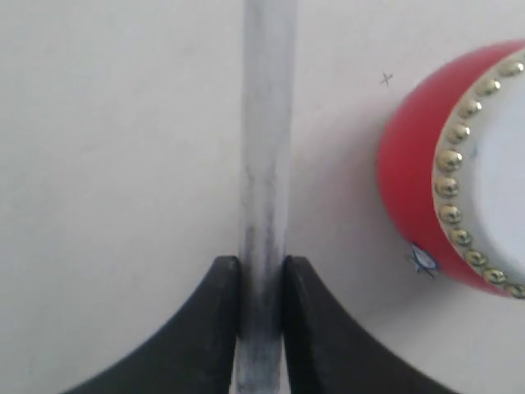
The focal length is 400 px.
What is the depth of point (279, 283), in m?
0.12
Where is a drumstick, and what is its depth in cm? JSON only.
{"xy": [268, 18], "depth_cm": 11.2}
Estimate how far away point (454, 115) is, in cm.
17.7
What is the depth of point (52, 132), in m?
0.27
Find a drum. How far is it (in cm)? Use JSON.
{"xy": [451, 174], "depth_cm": 17.4}
